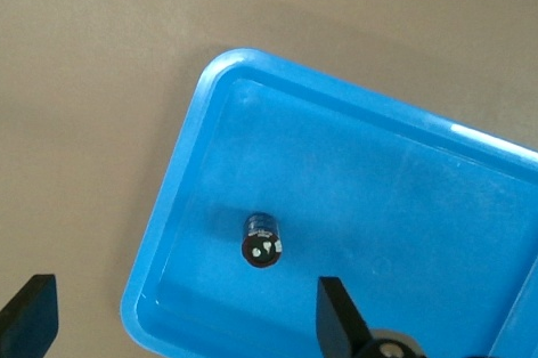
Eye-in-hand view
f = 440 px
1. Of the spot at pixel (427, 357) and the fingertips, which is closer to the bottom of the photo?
the spot at pixel (427, 357)
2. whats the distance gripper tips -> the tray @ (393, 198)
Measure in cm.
25.7 centimeters
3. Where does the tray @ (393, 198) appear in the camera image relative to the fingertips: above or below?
above
